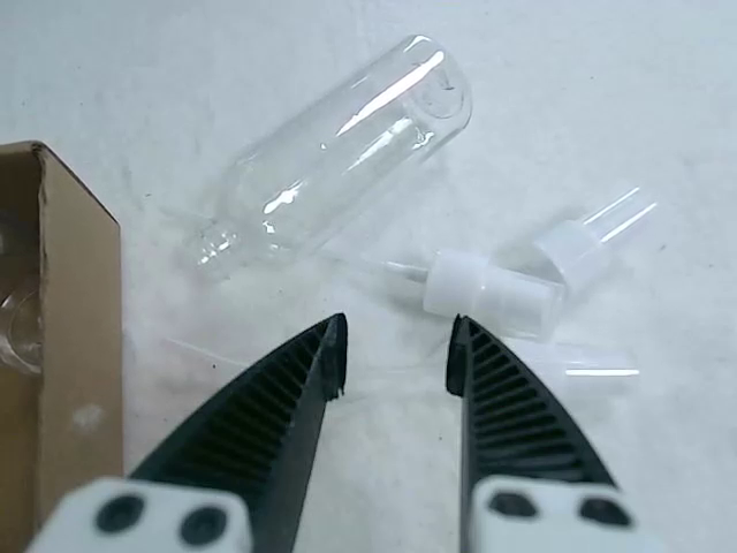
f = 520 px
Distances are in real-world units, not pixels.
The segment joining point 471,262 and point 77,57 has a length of 20.8 cm.
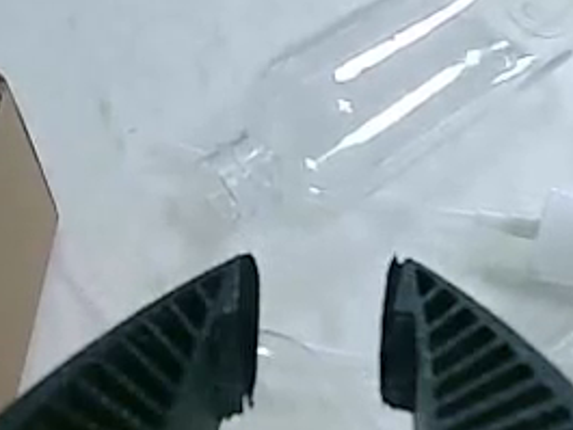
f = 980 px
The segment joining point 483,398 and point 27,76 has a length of 28.3 cm.
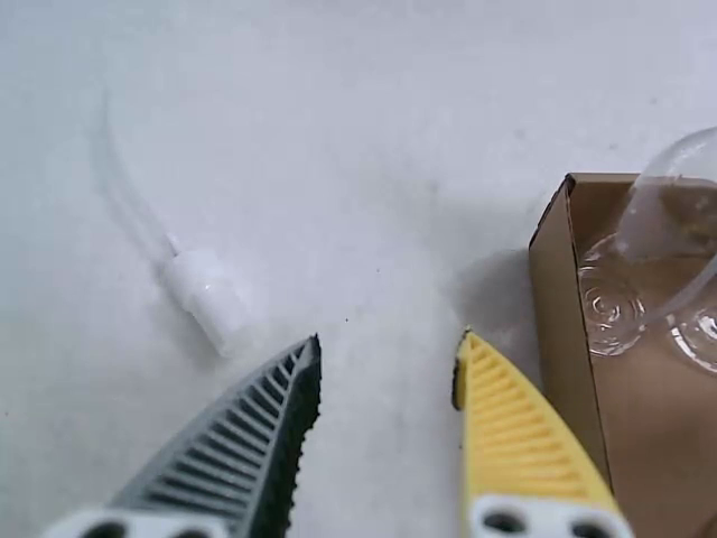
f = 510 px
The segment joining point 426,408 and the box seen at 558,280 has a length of 6.4 cm.
